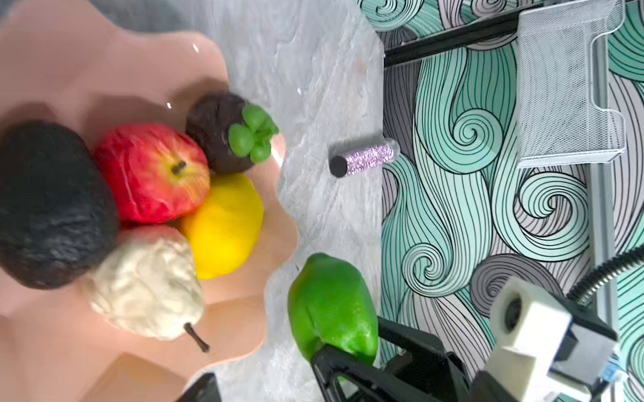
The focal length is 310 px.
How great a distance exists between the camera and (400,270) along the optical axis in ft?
2.38

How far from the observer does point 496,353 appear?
165 mm

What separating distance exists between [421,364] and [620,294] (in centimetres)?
56.3

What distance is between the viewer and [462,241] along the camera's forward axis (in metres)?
0.66

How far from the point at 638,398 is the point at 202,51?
797 mm

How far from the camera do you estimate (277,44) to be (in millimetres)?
417

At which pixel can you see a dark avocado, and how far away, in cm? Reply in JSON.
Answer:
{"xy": [45, 207], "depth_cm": 15.7}

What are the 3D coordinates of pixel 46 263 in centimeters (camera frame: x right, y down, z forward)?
(-13.1, 2.8, 15.7)

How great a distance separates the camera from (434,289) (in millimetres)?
679

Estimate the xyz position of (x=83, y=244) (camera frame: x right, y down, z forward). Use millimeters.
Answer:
(-121, 21, 166)

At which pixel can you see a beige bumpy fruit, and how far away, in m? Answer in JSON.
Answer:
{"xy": [145, 283], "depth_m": 0.190}

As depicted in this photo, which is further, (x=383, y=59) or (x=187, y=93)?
(x=383, y=59)

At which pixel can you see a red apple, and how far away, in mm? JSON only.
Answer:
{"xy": [155, 174], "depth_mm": 201}

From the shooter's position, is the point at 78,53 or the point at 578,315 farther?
the point at 78,53

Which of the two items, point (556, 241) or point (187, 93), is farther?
point (556, 241)

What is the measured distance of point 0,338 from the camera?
166 mm

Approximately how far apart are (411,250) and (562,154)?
13.74 inches

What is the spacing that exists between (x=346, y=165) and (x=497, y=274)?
40.4 centimetres

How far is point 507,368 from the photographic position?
154mm

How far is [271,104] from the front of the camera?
0.40m
